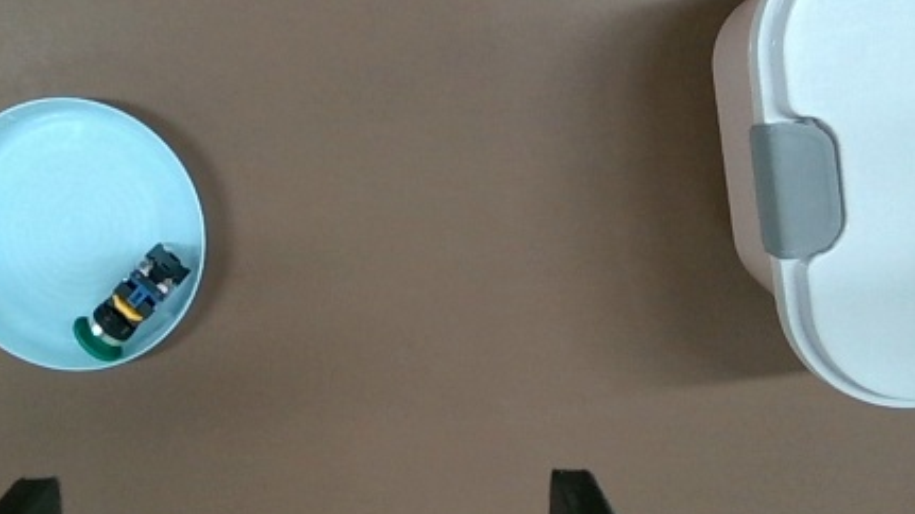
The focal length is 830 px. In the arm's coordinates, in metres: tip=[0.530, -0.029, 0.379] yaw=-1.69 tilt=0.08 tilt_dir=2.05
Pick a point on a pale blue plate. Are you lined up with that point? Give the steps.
Pale blue plate: pixel (62, 190)
Spot straight below the gripper: (387, 192)
Error right in the picture: about -0.221 m
Error up in the picture: about 0.004 m
Picture right, in the arm's axes = (cos(yaw), sin(yaw)) = (cos(-1.69), sin(-1.69)) = (-0.119, -0.993)
Picture up, in the arm's axes = (-sin(yaw), cos(yaw)) = (0.993, -0.119)
Move = error right * picture right + error up * picture up = -0.221 * (-0.119, -0.993) + 0.004 * (0.993, -0.119) = (0.030, 0.219) m
Goal = tip + move = (0.530, -0.029) + (0.030, 0.219) = (0.560, 0.190) m
Length of the move = sqrt(0.030^2 + 0.219^2) = 0.221 m
Lined up (within 0.02 m)? 0.221 >= 0.02, so no
